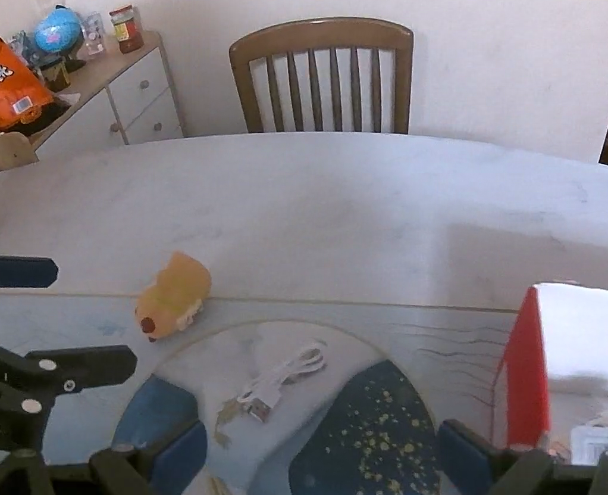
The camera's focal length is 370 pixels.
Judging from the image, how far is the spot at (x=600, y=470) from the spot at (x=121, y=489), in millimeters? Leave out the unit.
114

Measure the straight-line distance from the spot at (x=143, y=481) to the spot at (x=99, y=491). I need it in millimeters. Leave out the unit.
15

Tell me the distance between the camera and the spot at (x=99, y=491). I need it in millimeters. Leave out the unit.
65

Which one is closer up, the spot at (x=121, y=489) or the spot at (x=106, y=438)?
spot at (x=121, y=489)

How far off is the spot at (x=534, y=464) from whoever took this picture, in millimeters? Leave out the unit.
68

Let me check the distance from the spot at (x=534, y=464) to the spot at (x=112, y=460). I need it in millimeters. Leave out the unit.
107

